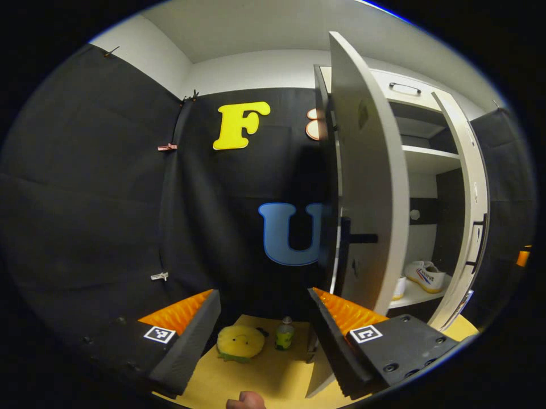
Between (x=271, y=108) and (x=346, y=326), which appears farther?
(x=271, y=108)

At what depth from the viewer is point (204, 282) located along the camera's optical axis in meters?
0.786

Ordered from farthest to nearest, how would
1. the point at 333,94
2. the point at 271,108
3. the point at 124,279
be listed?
the point at 271,108 → the point at 124,279 → the point at 333,94

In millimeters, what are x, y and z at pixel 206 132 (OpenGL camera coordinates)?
(-359, 447, -873)

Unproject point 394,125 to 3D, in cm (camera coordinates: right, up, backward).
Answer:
(13.1, 9.5, -14.4)

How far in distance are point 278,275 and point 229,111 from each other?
101.7cm

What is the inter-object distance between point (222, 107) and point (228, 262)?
95.5 centimetres

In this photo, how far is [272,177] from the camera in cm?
83.0

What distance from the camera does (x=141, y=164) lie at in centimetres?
64.9

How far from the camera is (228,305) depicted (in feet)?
2.652

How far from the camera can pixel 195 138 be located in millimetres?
872

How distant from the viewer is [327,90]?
1.235 ft

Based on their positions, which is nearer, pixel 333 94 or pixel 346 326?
pixel 346 326

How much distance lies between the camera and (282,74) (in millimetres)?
878

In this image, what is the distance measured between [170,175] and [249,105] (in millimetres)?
607

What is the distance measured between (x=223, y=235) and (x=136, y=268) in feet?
1.493

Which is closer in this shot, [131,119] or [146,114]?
[131,119]

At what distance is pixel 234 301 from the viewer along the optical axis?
0.808m

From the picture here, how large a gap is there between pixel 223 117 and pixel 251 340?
1.181 meters

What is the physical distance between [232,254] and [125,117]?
88.8cm

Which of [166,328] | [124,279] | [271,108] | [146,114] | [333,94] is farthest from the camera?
[271,108]

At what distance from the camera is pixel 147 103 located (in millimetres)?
610

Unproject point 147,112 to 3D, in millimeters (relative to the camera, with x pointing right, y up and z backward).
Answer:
(-611, 522, -629)
